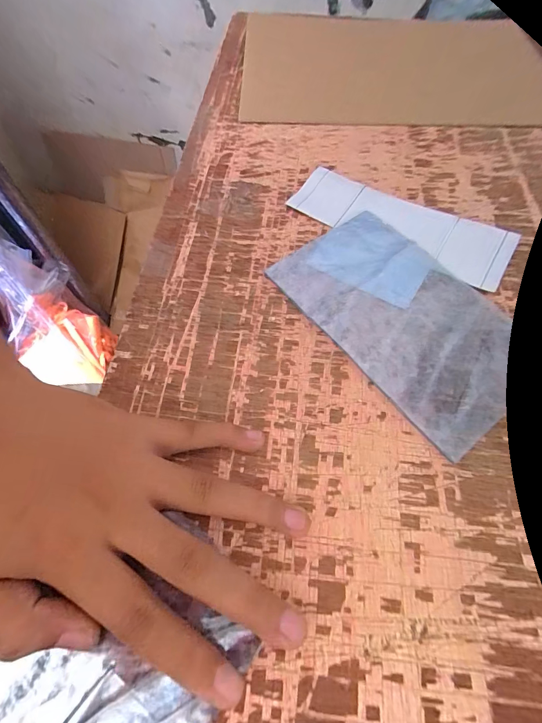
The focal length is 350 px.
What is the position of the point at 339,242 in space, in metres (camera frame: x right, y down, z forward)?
(0.052, -0.090, 0.267)

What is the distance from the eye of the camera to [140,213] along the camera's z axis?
115.9 cm

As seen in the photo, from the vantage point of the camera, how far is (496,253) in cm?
26.0

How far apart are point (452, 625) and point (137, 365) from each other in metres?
0.211

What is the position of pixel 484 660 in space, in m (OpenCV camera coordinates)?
(0.092, 0.129, 0.153)

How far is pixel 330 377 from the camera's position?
217 mm

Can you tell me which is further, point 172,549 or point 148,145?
point 148,145

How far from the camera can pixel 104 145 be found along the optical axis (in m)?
1.101

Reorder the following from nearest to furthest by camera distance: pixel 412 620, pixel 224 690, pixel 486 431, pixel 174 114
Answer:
pixel 224 690, pixel 412 620, pixel 486 431, pixel 174 114

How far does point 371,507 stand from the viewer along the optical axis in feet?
0.597

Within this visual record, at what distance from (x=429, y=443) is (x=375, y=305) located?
96mm

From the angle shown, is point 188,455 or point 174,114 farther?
point 174,114

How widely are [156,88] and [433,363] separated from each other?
3.466 feet

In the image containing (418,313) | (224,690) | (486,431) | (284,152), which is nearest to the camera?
(224,690)

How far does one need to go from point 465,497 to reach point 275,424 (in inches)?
4.18

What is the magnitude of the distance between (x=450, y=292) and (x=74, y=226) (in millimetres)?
1336

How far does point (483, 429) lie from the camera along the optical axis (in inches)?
7.90

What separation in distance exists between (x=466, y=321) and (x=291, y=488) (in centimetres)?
15.8

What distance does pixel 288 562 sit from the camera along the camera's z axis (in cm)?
17.0

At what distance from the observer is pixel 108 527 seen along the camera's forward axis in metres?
0.150

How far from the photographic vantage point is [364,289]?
0.810 ft

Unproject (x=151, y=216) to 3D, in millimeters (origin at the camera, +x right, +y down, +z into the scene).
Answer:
(-389, -474, 1153)

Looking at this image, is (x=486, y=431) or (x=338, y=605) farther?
(x=486, y=431)
